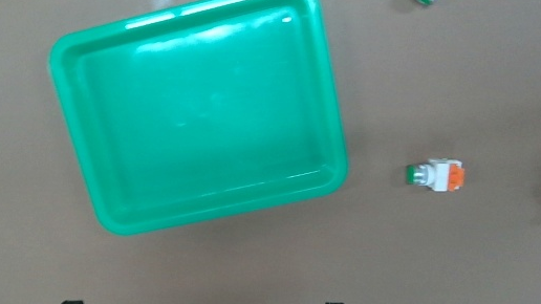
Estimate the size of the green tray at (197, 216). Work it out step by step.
Physical size ≈ 34.5 cm
Edge pixels: (70, 138), (333, 81)
Size in the image = √((333 − 70)² + (138 − 81)²) = 269 px
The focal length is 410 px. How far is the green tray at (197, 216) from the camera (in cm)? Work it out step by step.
Depth = focal length × physical size / size in the image = 410 × 34.5 / 269 = 52.6 cm
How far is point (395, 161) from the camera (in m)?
0.556
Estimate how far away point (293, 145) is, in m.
0.553
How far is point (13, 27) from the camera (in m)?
0.526
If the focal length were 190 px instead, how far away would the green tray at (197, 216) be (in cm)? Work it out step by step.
Depth = focal length × physical size / size in the image = 190 × 34.5 / 269 = 24.4 cm
